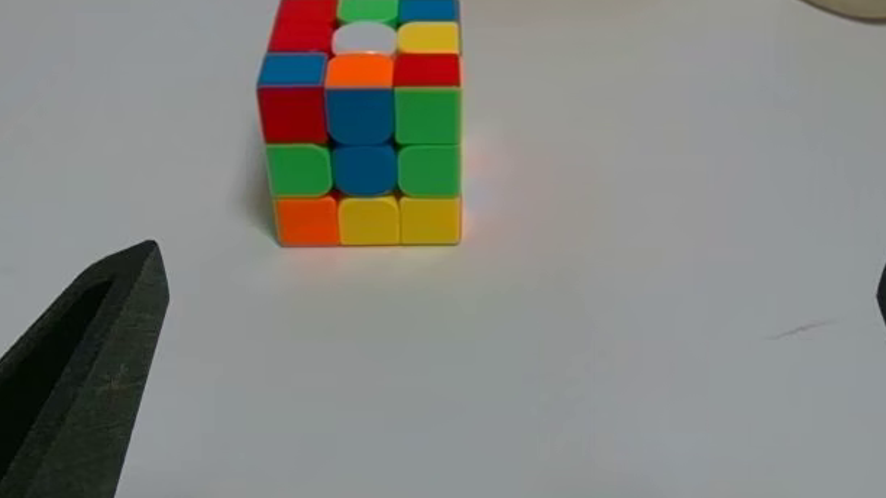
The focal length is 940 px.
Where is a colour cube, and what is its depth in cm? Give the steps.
Location: (364, 61)
Edge pixels: (261, 120), (461, 120)
Size in the image = 461 - 261 = 200 px
True size ≈ 5.6 cm
Distance from the camera = focal length · true size / size in the image = 940 · 5.6 / 200 = 26.3 cm
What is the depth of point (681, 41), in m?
0.391
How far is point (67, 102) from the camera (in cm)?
35.5
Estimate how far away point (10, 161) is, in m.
0.326
